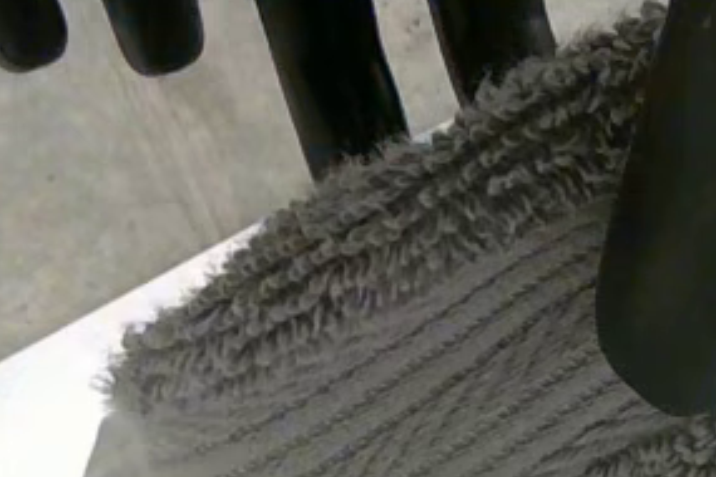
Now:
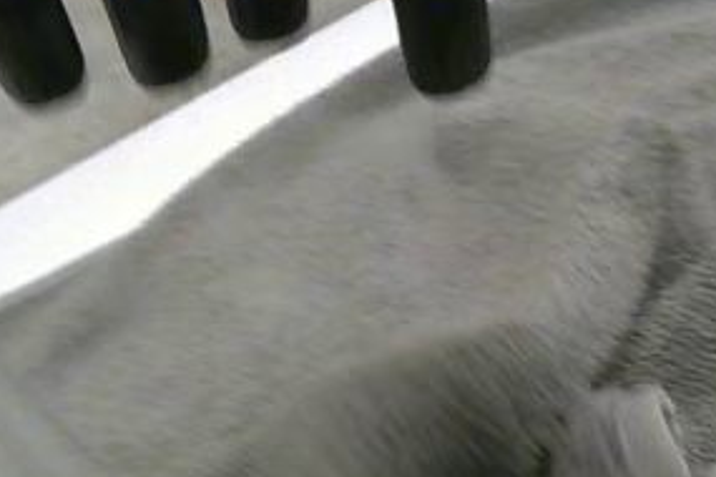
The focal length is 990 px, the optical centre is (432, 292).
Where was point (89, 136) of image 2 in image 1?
[99, 285]
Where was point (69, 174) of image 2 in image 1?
[78, 325]
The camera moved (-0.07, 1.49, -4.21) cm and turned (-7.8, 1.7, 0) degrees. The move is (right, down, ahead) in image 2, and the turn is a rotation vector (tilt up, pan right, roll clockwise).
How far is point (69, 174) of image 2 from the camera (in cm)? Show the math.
Match in image 1: (78, 325)
Lens distortion: small
Corrected for the turn = (78, 325) rotated by (7.8, -1.7, 0) degrees = (43, 189)
Disparity in x = 43 - 69 = -26 px
Pixels from centre = 43 - 432 = -389 px
Depth = (focal length * move right - pixels from centre * move ahead) / disparity = (990 * (-0.07) - (-389) * (-4.21)) / (-26) = (-69.3 - 1637.69) / (-26) = -1706.99 / (-26) = 65.7 cm
